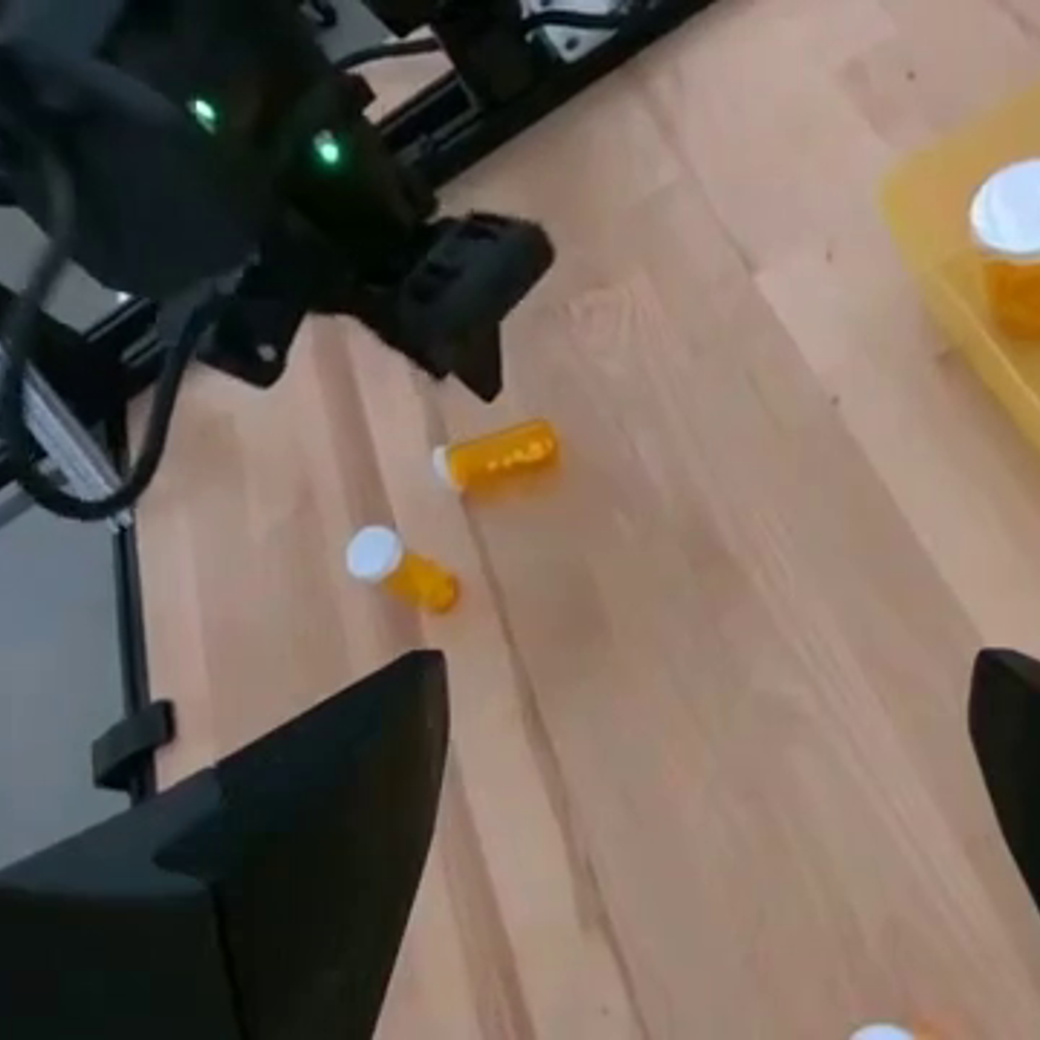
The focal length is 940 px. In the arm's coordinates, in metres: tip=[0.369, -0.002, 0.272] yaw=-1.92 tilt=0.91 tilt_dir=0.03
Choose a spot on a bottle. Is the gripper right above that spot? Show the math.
Bottle: pixel (377, 559)
Where the gripper would land: (980, 886)
Offset right in the picture ~ -0.235 m
Offset up in the picture ~ 0.146 m
Picture right, in the arm's axes = (cos(yaw), sin(yaw)) = (cos(-1.92), sin(-1.92)) = (-0.342, -0.940)
Picture up, in the arm's axes = (-sin(yaw), cos(yaw)) = (0.940, -0.342)
Move = offset right * picture right + offset up * picture up = -0.235 * (-0.342, -0.940) + 0.146 * (0.940, -0.342) = (0.218, 0.171) m
Goal = tip + move = (0.369, -0.002) + (0.218, 0.171) = (0.587, 0.169) m
Distance to move = sqrt(0.218**2 + 0.171**2) = 0.277 m
Lined up (within 0.02 m)? 0.277 >= 0.02, so no
